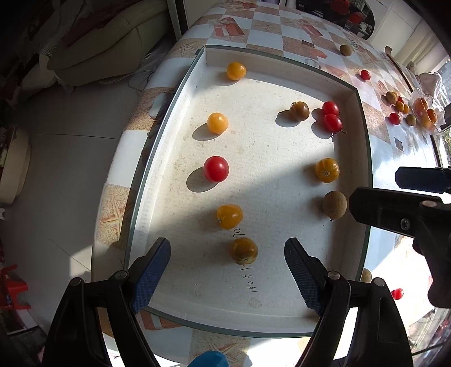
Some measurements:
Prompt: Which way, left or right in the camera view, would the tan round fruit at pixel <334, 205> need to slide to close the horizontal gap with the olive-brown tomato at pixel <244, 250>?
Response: left

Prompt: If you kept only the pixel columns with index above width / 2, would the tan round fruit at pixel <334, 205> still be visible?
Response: yes

